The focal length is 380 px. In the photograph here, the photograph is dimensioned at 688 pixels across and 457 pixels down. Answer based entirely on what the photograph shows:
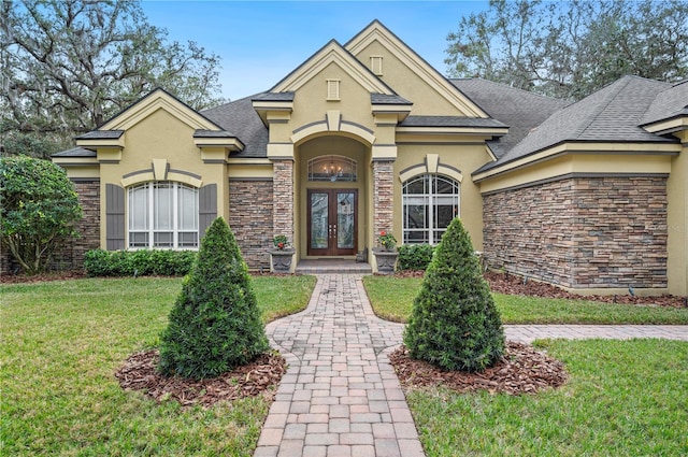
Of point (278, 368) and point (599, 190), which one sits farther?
point (599, 190)

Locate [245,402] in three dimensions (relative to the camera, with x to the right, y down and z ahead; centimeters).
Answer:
(-87, 154, 333)

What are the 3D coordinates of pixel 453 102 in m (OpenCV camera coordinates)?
(3.79, -4.37, 13.03)

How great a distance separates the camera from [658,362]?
13.8ft

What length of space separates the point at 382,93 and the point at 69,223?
10123mm

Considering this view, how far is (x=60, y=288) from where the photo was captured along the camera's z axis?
8.84 m

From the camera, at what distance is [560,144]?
7.87 m

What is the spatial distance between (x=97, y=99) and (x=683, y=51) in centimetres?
3016

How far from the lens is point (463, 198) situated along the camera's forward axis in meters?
12.4

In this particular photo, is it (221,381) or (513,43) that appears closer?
(221,381)

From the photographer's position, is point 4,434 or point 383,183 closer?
point 4,434

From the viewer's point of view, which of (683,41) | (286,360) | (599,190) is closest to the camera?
(286,360)

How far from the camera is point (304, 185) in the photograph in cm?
1393

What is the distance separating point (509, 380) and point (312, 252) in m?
10.8

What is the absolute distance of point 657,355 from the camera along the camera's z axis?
445 centimetres

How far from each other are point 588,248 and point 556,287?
1.13 m

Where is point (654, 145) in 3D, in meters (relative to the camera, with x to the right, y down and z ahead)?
(6.41, -1.71, 7.76)

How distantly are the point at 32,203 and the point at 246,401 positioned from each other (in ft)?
33.2

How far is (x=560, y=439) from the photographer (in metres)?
2.80

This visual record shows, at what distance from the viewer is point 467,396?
3.47 metres

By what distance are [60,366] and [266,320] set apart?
2.66 m

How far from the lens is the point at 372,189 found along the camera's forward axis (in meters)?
11.9

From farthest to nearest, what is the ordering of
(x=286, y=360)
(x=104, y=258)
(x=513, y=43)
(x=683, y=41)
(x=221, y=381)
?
(x=513, y=43), (x=683, y=41), (x=104, y=258), (x=286, y=360), (x=221, y=381)
